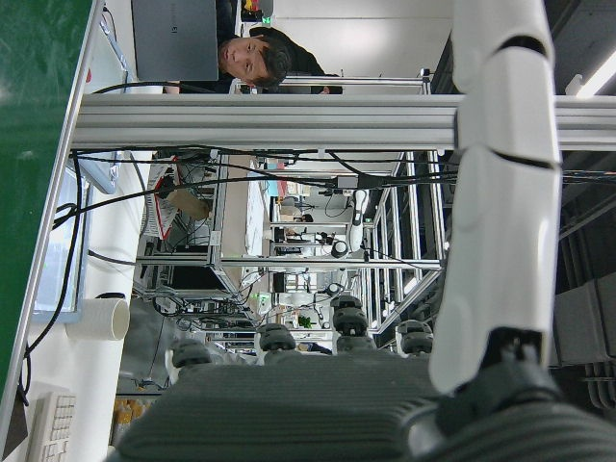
Seen from the camera, the point at (153, 417) lies at a depth of 8.4 cm.
Seen from the camera, the point at (445, 420) lies at a depth of 7.9 cm.
Seen from the camera, the point at (514, 214) lies at a depth of 7.5 cm.
Seen from the camera, the point at (479, 119) lies at a depth of 8.5 cm.
